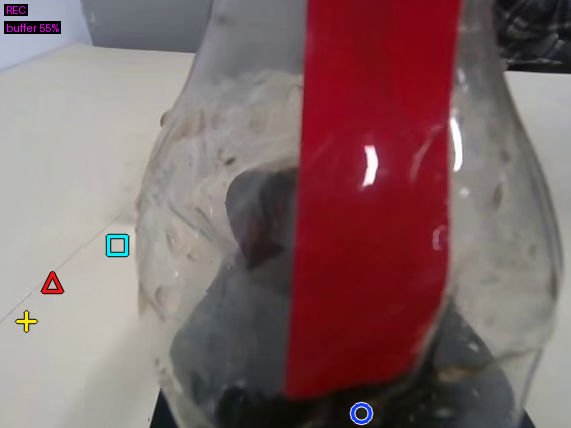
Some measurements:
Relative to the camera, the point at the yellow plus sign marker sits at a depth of 0.203 m.
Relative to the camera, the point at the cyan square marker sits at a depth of 0.249 m.
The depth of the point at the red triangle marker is 0.225 m.
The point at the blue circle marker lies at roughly 0.069 m from the camera.
